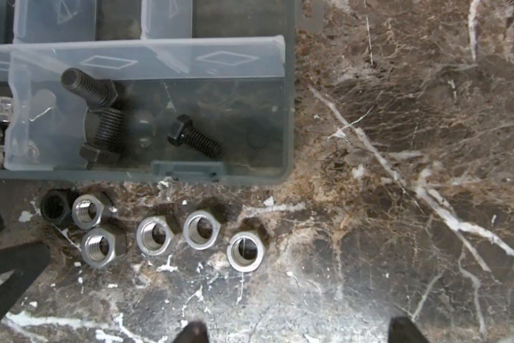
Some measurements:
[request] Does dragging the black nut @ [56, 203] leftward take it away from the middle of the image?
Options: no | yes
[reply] yes
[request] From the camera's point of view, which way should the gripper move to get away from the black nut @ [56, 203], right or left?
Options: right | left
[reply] right
